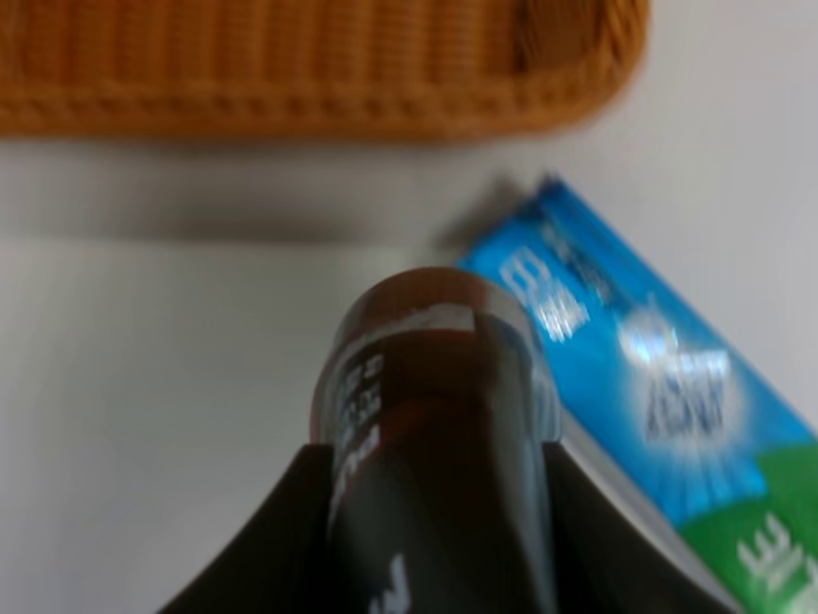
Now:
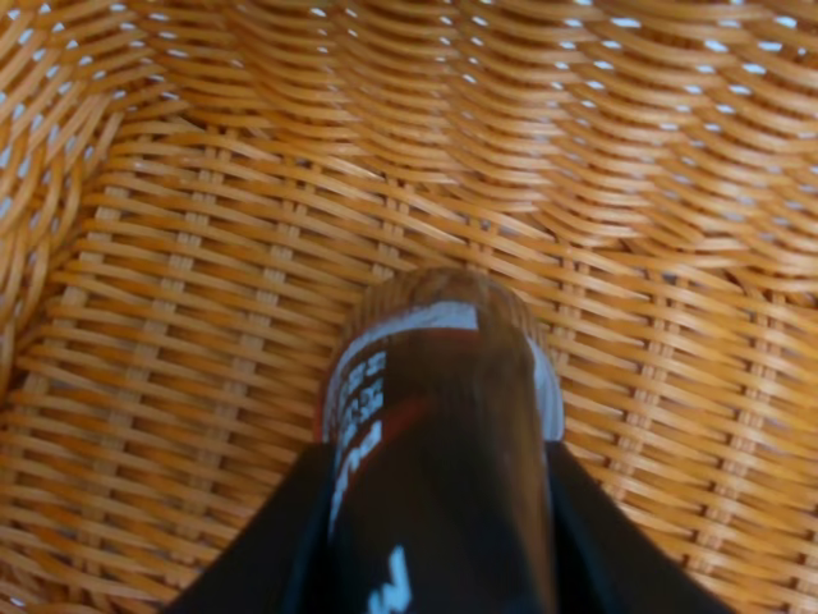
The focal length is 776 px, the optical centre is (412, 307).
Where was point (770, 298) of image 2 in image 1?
out of view
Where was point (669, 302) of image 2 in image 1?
out of view
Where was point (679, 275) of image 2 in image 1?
out of view
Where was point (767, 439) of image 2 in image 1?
out of view
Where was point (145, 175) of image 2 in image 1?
out of view
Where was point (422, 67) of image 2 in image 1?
out of view
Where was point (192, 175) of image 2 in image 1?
out of view
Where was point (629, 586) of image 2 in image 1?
on the gripper
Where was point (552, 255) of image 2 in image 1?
out of view
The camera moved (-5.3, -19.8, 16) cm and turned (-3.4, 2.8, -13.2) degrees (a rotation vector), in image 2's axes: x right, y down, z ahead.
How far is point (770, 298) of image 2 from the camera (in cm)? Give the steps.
In image 1: out of view, so can't triangulate
Depth by eye ≈ 18.6 cm
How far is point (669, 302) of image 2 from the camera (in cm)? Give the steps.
In image 1: out of view, so can't triangulate
Depth by eye ≈ 18.7 cm
